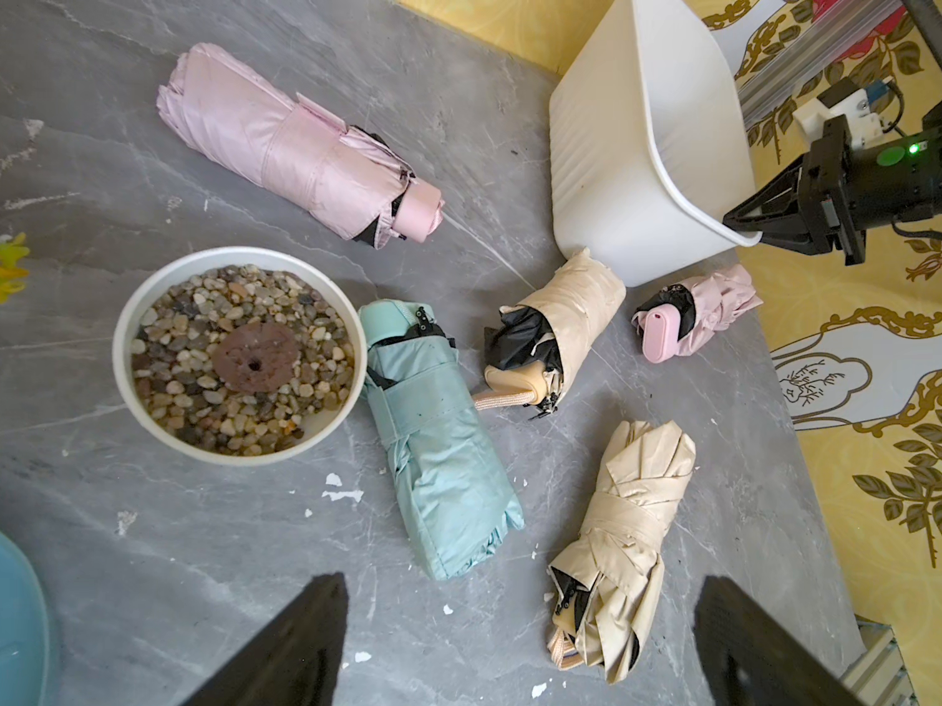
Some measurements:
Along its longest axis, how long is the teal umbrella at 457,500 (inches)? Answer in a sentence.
The maximum extent of the teal umbrella at 457,500 is roughly 6.2 inches.

